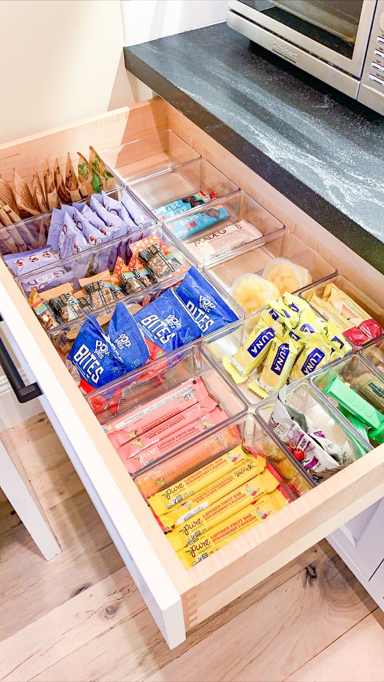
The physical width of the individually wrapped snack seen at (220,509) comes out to three centimetres.
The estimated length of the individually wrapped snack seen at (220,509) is fifteen centimetres.
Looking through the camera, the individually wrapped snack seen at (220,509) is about eighty-eight centimetres away.
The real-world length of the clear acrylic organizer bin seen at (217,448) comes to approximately eighteen centimetres.
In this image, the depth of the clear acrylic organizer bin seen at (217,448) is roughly ninety-two centimetres.
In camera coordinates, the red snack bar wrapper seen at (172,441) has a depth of ninety-two centimetres.
